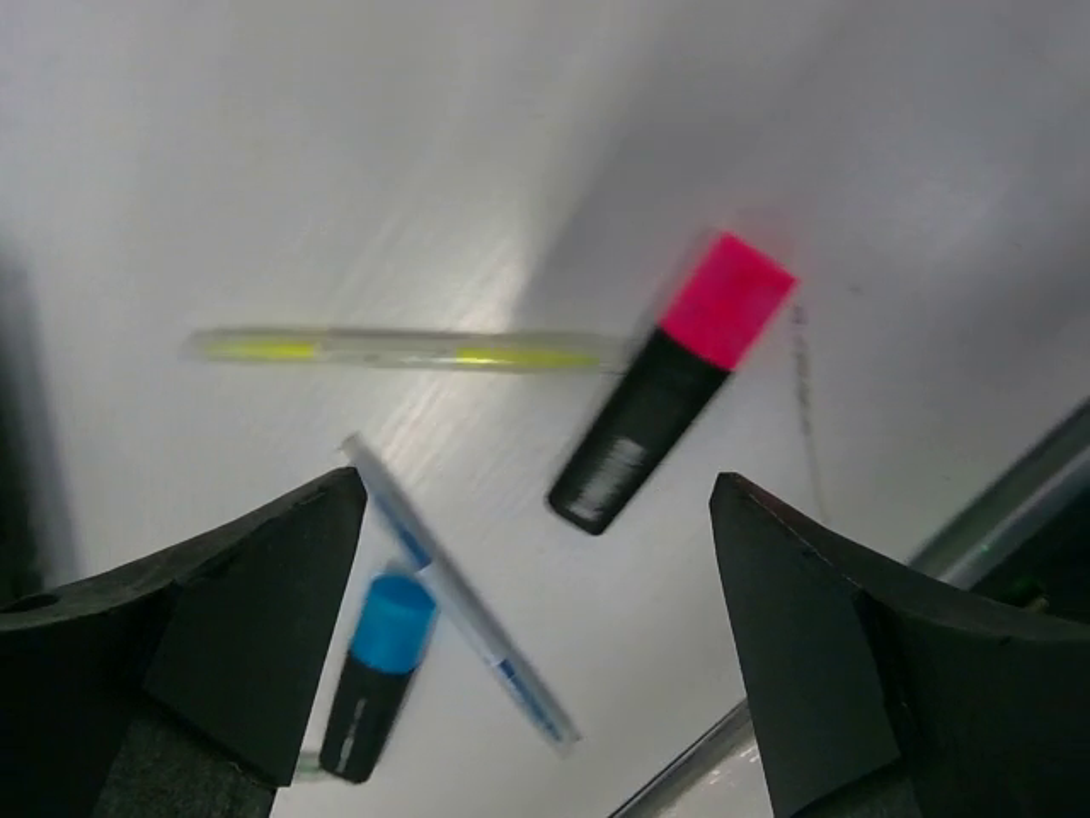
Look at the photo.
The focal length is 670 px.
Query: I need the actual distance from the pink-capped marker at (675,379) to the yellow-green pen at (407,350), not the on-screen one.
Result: around 0.088 m
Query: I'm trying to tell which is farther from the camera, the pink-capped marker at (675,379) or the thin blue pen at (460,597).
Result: the thin blue pen
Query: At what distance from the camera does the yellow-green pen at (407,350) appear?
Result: around 0.222 m
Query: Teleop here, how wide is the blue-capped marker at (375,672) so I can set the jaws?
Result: around 0.026 m
